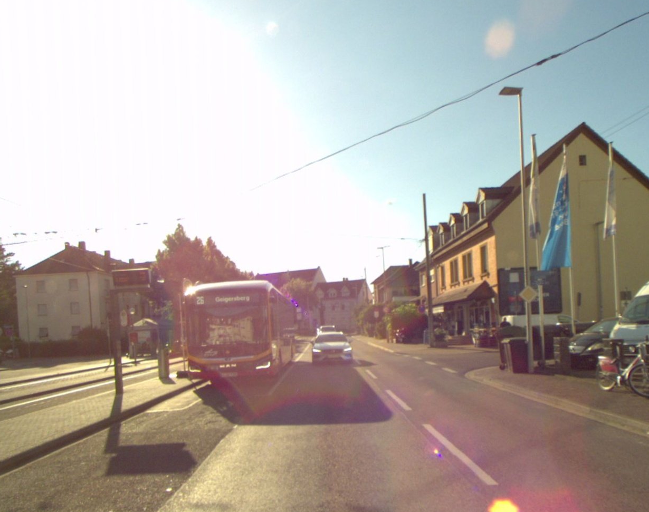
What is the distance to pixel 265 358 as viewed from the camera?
13.8 meters

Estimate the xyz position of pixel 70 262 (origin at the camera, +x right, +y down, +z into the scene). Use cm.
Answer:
(-3178, 106, 6103)

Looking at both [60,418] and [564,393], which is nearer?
[60,418]

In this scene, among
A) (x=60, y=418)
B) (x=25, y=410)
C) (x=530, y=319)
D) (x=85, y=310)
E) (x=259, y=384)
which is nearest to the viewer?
(x=60, y=418)

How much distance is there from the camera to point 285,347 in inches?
742

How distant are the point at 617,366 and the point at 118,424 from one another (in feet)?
32.9

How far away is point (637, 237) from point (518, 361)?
68.0ft

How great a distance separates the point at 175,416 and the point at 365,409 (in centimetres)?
406

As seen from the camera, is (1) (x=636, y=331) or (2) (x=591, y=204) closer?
(1) (x=636, y=331)

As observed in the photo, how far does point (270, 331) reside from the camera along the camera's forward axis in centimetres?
1414

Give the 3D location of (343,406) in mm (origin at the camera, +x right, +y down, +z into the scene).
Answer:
(406, 3277, 10027)

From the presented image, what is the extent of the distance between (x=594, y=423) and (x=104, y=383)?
1684 cm

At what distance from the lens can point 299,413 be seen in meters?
9.38

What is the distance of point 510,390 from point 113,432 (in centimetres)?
898

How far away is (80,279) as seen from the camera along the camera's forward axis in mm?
59316

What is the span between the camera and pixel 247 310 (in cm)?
1408

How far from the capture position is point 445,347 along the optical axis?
3104 cm

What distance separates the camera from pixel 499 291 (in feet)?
94.2

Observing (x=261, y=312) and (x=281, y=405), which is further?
(x=261, y=312)

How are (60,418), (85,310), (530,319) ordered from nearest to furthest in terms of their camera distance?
(60,418) < (530,319) < (85,310)

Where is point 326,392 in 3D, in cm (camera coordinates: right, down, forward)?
(6, 369, 1256)

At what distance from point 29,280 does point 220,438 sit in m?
62.2

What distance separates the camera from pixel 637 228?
29563 millimetres
